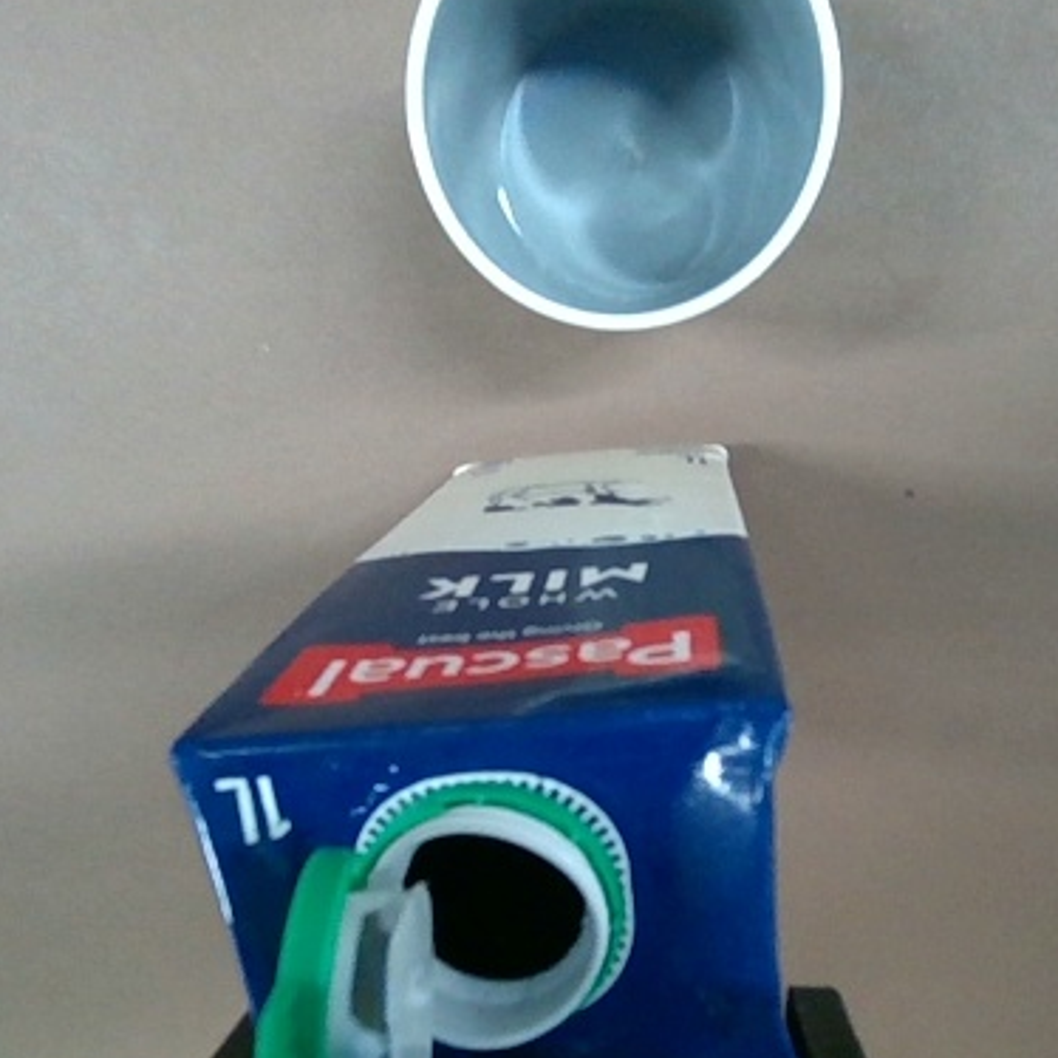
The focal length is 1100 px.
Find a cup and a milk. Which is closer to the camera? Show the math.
Cup: at (626, 137), depth ≈ 28.5 cm
Milk: at (533, 728), depth ≈ 12.2 cm
Depths: 12.2 < 28.5
Answer: milk
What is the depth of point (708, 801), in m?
0.123
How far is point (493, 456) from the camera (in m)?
0.318
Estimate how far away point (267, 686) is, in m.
0.141
